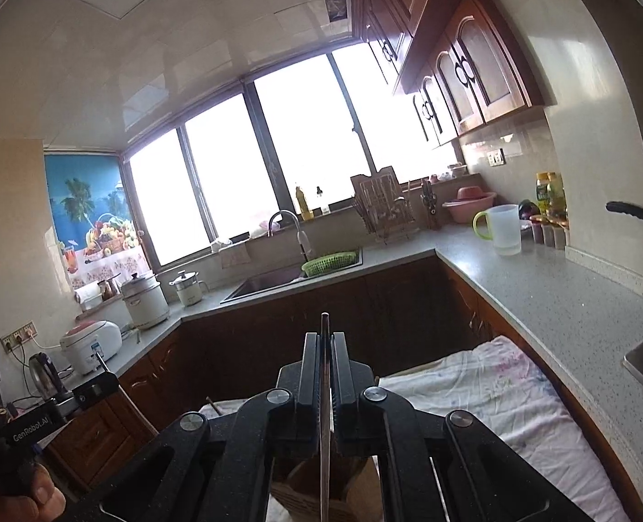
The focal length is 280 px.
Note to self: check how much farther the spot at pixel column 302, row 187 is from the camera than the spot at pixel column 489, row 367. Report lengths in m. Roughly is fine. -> 1.34 m farther.
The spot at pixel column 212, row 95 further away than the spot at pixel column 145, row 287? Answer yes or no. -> Yes.
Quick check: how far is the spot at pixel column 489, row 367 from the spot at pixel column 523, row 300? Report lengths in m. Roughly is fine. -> 0.19 m
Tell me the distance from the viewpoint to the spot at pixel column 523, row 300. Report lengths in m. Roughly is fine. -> The spot at pixel column 523, row 300 sits about 0.51 m away.
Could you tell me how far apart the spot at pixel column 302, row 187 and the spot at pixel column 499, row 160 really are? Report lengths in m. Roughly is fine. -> About 1.20 m.
